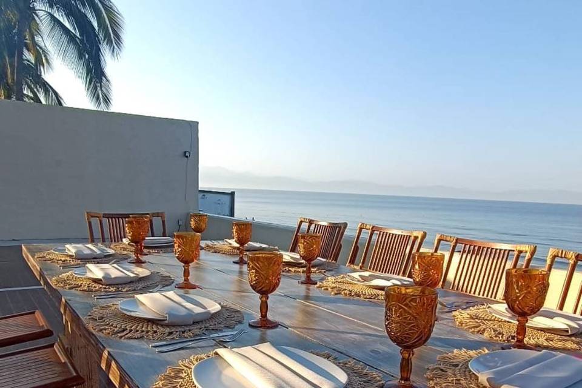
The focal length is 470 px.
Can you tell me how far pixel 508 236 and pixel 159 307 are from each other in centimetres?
2228

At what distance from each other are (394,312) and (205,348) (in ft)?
1.43

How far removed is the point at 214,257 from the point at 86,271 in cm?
65

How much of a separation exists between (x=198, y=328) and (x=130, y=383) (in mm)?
292

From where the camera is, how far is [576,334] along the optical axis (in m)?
1.18

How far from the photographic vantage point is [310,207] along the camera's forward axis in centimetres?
3822

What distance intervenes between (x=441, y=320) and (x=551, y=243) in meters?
19.8

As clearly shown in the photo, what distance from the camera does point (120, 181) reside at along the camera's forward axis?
5879 mm

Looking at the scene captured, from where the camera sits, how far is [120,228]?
3043 mm

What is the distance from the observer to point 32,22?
337 inches

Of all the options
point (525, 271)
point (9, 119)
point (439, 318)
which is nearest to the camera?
point (525, 271)

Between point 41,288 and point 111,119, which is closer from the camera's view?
point 41,288

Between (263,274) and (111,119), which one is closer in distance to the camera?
(263,274)

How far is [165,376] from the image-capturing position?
84cm

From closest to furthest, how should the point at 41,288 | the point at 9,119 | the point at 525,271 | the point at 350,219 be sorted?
the point at 525,271, the point at 41,288, the point at 9,119, the point at 350,219

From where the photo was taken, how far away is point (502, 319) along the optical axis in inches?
50.9

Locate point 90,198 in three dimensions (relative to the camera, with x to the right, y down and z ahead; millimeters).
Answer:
(-2397, 54, 5648)

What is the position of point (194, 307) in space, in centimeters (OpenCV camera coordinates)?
(-25, 29, 122)

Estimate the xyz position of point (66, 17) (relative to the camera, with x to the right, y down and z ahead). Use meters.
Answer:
(-3.83, -3.01, 8.05)

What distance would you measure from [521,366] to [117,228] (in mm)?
2659

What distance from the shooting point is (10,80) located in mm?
9188

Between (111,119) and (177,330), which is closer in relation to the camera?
(177,330)

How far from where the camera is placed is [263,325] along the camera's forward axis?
1.17 metres
